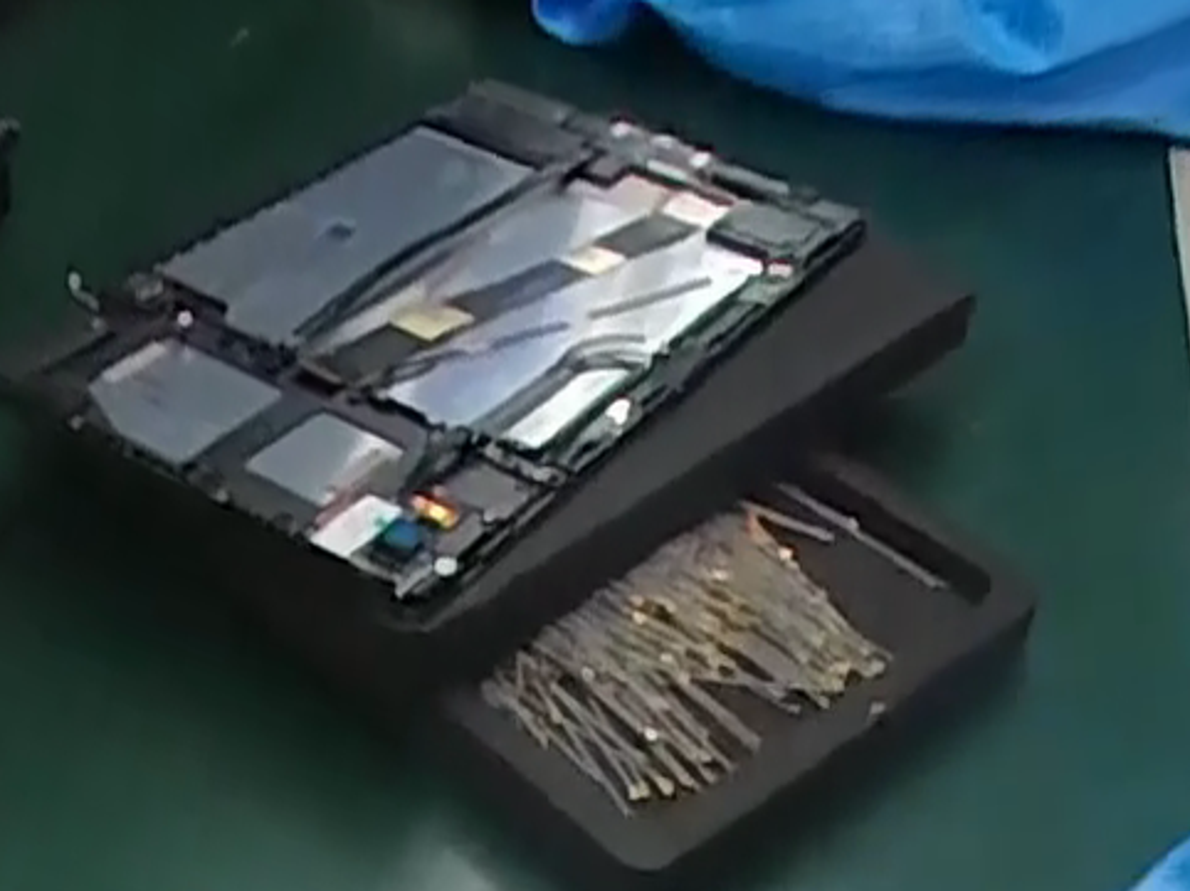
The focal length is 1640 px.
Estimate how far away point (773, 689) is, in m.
0.396
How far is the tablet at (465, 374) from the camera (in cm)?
46.7
